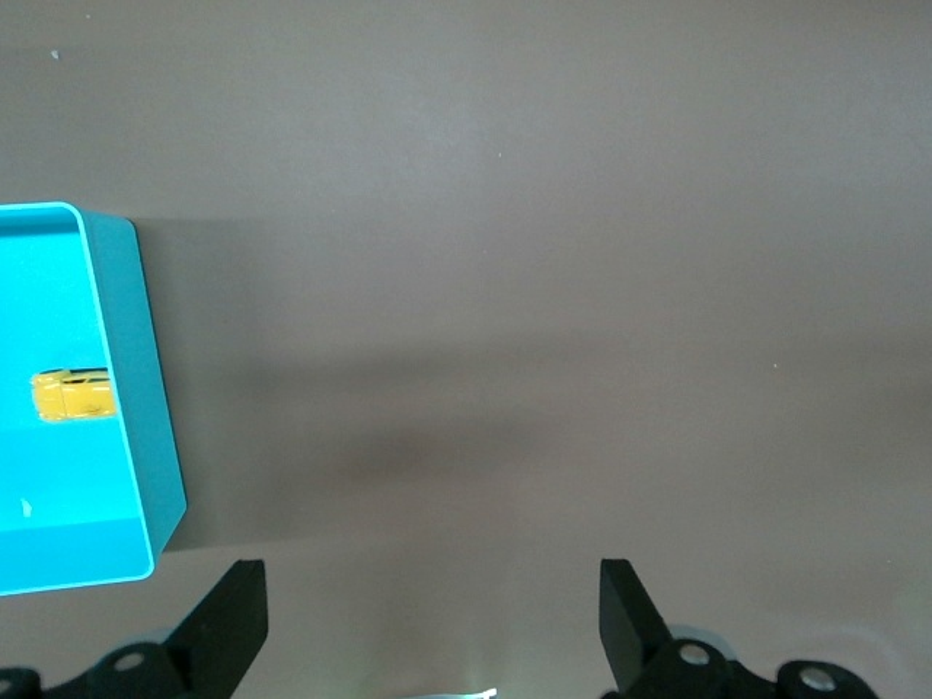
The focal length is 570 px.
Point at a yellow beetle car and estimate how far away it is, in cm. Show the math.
Pixel: (73, 396)
Edges: (72, 370), (76, 418)
Apparent size = √((76 - 72)² + (418 - 370)²) = 48 px
Real size ≈ 4.5 cm
Distance from the camera = focal length · real size / apparent size = 570 · 4.5 / 48 = 53.4 cm
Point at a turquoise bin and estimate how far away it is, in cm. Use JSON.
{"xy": [139, 379], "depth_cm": 49.4}
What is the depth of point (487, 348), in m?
0.579
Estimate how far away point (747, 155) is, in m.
0.559
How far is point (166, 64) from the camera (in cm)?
48.9
